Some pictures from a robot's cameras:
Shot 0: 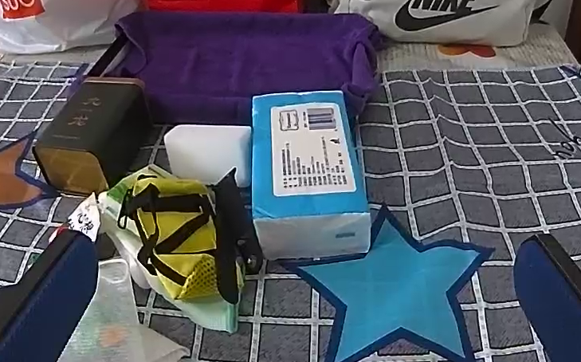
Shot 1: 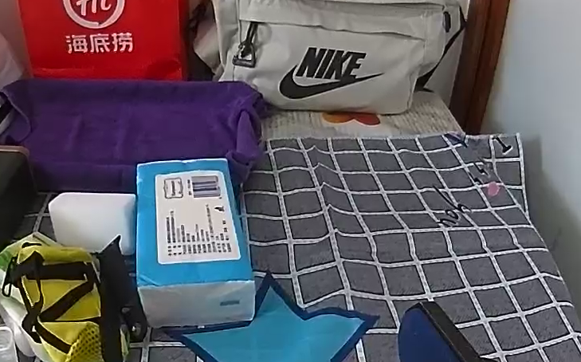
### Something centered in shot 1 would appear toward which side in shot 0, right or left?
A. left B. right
B.

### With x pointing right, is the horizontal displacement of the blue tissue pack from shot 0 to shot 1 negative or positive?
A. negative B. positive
A.

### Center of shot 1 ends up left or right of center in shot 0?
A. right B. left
A.

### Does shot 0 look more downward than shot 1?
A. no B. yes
B.

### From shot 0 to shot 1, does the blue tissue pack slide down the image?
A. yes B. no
A.

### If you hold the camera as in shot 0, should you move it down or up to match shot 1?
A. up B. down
A.

